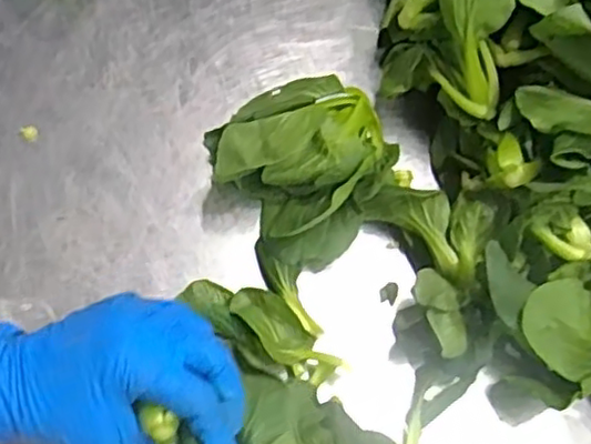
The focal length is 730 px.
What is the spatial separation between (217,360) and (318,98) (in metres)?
0.212

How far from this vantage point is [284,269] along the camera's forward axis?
1.527 feet

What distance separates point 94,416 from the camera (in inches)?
12.83

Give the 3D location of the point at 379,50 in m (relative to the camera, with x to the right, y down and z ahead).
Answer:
(0.062, -0.126, 0.544)

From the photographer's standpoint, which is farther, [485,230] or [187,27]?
[187,27]

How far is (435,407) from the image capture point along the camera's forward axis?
44.1 centimetres

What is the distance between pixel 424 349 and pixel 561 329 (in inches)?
3.07

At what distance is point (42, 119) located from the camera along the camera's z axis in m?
0.506

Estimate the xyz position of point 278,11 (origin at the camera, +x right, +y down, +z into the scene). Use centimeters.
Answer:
(-1.3, -16.0, 55.7)

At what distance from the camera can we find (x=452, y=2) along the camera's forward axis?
43.9cm

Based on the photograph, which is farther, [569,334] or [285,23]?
[285,23]

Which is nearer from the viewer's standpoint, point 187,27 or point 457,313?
point 457,313

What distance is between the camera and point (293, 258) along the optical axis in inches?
18.31

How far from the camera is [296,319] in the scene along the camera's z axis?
1.477 feet

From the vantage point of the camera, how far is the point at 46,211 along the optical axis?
47.3 centimetres

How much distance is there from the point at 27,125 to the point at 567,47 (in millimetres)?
352

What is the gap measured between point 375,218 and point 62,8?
28.2 cm

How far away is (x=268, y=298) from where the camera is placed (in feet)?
1.479

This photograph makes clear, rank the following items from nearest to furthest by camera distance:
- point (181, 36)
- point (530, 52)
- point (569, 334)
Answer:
point (569, 334), point (530, 52), point (181, 36)

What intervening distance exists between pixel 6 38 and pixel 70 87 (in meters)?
0.064

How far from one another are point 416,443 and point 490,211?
0.480ft

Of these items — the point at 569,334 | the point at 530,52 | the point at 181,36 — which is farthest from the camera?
the point at 181,36

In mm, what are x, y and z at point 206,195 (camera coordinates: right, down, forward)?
(-60, -18, 494)
